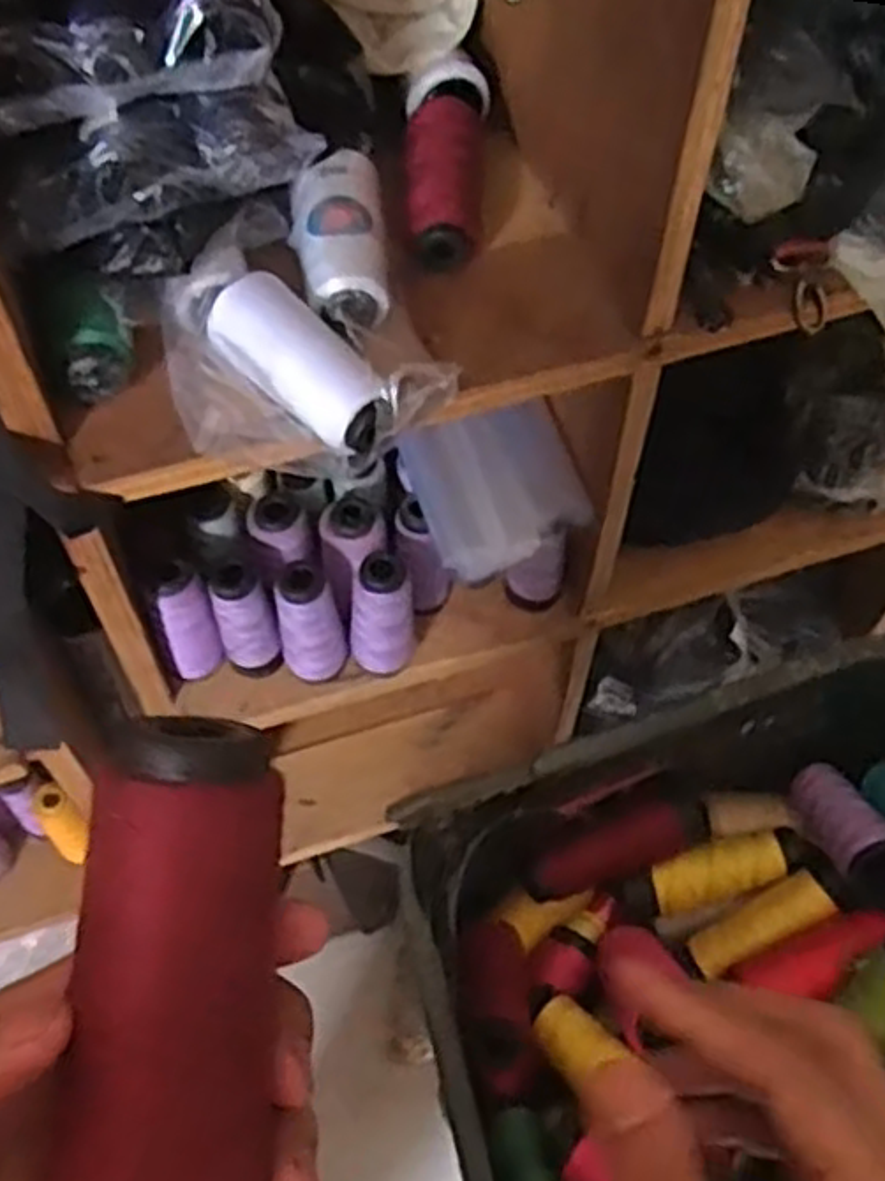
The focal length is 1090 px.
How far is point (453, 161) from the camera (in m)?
0.63
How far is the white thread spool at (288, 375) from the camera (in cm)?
55.5
